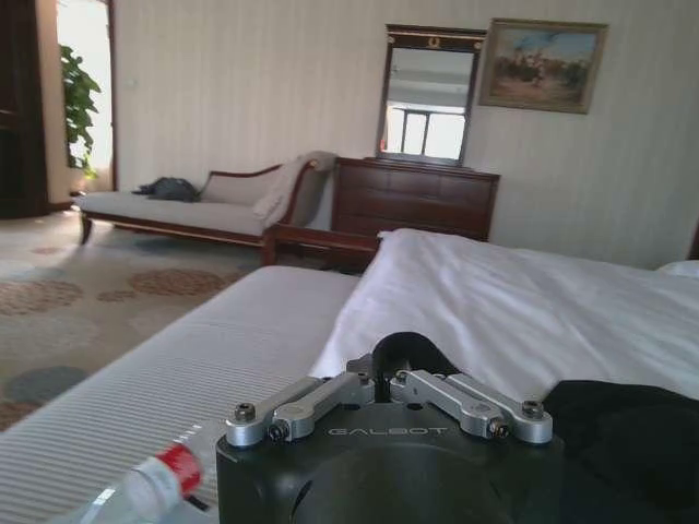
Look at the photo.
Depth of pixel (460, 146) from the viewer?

3.32 meters.

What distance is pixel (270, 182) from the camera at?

3.57 meters.

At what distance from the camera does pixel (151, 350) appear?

0.91 meters.

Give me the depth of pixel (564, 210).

3.34 meters.

